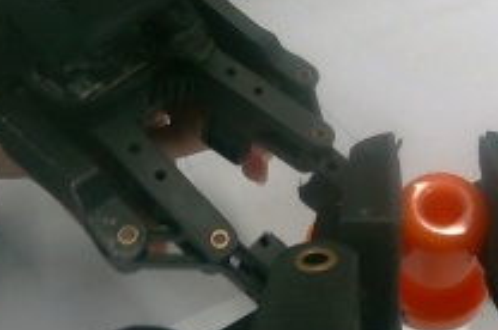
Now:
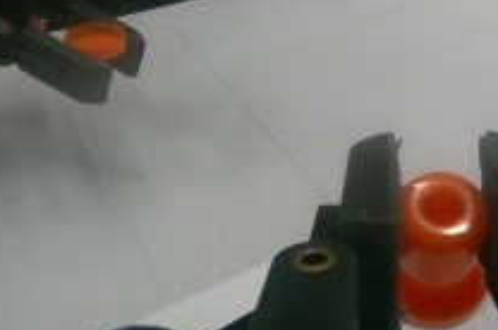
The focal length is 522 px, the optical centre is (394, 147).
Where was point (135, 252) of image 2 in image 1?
hidden
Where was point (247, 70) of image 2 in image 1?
[314, 61]
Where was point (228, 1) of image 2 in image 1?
out of view
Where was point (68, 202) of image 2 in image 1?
hidden
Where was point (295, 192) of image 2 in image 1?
hidden
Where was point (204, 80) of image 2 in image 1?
hidden
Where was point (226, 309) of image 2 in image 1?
hidden
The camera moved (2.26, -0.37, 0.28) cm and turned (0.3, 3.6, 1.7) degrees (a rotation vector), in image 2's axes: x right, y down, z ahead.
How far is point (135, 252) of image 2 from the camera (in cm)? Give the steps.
Match in image 1: hidden, so can't triangulate
Depth ≈ 25.4 cm
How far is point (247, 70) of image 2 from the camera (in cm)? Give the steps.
Match in image 1: (314, 61)
Lens distortion: small
With the camera's turn undone = (314, 61) rotated by (-0.3, -3.6, -1.7) degrees = (278, 66)
Parallax in x = 278 - 247 = 31 px
Pixels from centre = 278 - 394 = -116 px
Depth = (focal length × move right - pixels from centre × move ahead) / parallax = (522 × 2.26 - (-116) × 0.28) / 31 = (1179.72 - (-32.48)) / 31 = 1212.2 / 31 = 39.1 cm
